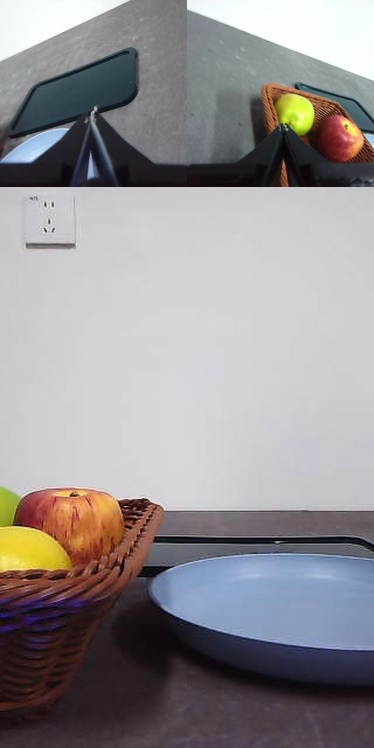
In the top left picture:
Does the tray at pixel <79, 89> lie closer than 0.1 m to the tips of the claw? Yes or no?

no

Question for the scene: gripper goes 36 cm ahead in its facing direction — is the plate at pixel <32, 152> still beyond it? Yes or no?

no

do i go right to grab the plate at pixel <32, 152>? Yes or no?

no

